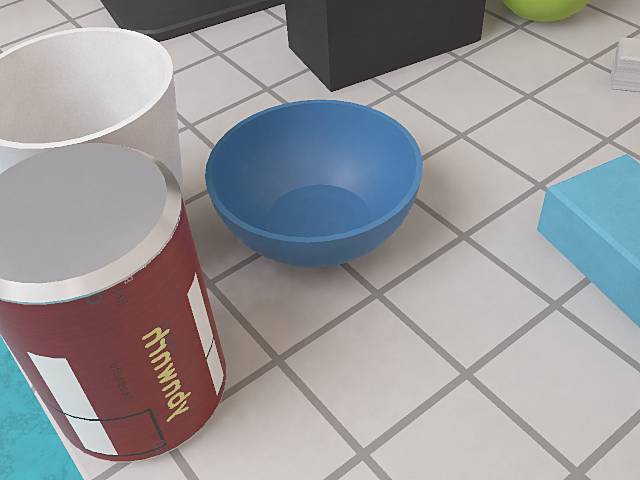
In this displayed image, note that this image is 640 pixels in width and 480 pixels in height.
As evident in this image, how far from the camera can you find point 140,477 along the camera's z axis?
285mm

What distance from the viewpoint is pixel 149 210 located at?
0.756ft

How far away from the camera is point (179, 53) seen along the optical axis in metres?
0.502

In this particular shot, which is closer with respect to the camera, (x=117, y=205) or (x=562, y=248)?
(x=117, y=205)

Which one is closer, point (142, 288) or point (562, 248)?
point (142, 288)

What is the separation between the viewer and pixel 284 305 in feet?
1.119

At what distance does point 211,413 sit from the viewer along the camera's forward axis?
0.296 metres

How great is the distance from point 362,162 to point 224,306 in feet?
0.359

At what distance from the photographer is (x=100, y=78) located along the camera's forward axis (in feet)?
1.107

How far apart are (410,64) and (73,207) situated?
0.298m

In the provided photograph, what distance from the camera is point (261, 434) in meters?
0.295

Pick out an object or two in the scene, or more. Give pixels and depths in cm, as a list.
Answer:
- can [108,300]: 21.8 cm

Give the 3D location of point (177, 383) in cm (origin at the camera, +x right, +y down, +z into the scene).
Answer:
(-5.3, 5.3, 26.4)

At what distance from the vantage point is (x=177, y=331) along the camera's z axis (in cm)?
25.0

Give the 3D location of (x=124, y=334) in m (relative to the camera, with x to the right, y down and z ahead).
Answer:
(-0.063, 0.031, 0.231)

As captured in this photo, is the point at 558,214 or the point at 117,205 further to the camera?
the point at 558,214

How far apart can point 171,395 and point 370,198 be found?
161 millimetres

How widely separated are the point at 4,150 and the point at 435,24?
0.293 m
